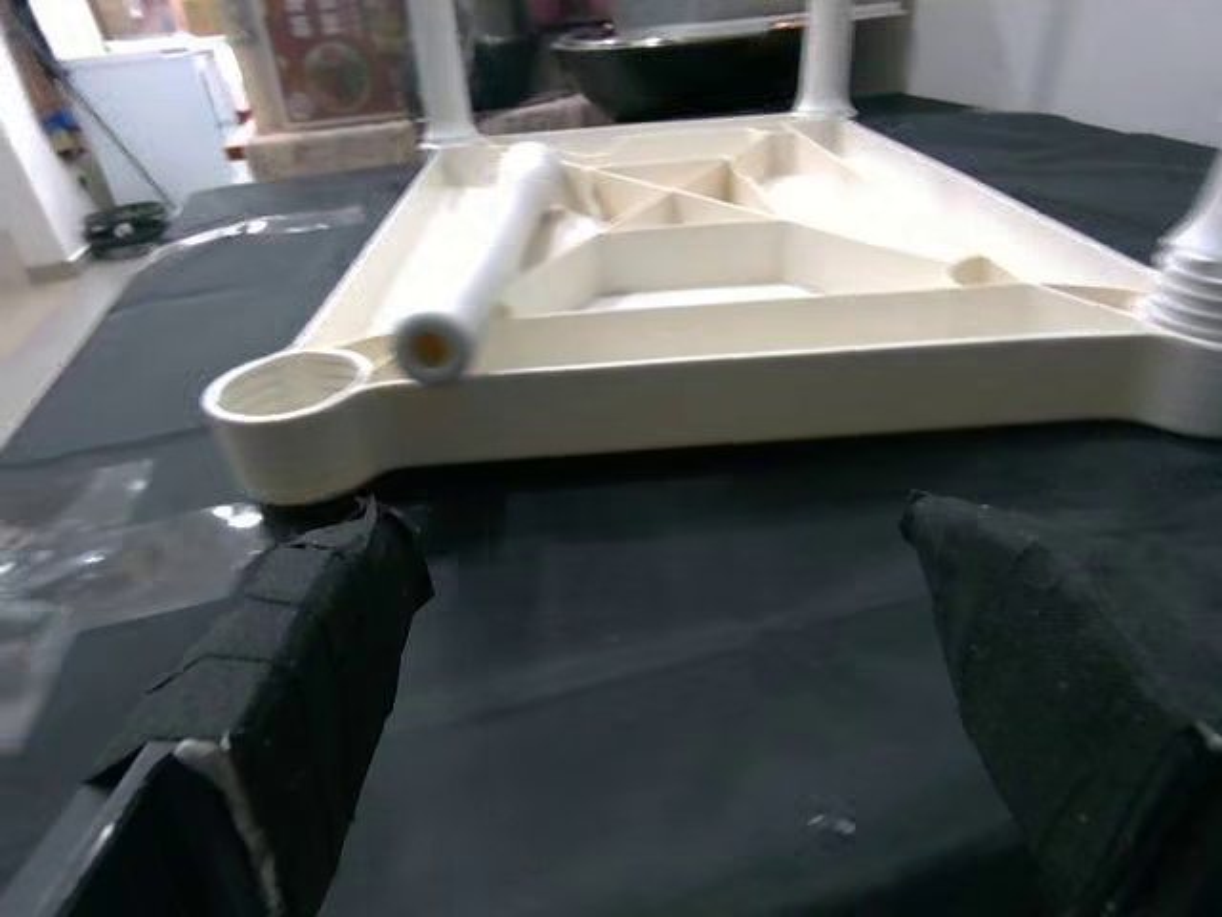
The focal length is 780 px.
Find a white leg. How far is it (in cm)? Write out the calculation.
Position in the image: (812, 100)
Opposite edges: (802, 59), (850, 59)
Apparent size = 850 - 802 = 48 px
True size ≈ 3.8 cm
Distance = focal length × true size / apparent size = 780 × 3.8 / 48 = 61.8 cm
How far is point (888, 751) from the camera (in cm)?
16.1
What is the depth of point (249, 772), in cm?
6.2
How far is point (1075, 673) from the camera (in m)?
0.071
